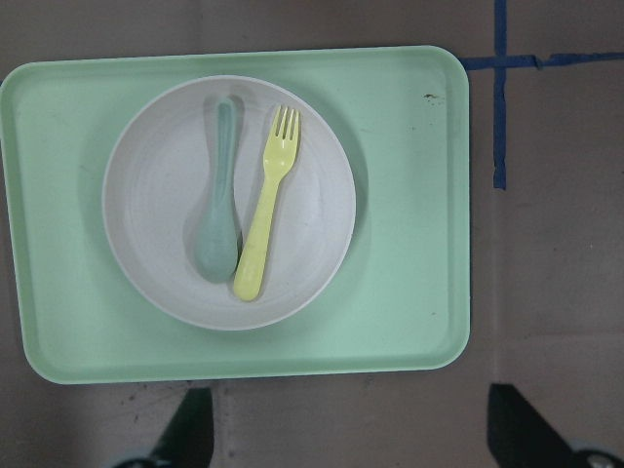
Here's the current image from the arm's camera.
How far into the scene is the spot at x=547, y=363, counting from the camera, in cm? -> 39.2cm
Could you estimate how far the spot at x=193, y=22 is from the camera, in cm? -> 36.3cm
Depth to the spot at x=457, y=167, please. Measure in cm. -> 37.3cm
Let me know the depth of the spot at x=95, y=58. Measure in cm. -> 36.5cm
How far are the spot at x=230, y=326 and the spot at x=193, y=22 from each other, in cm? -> 24.8cm
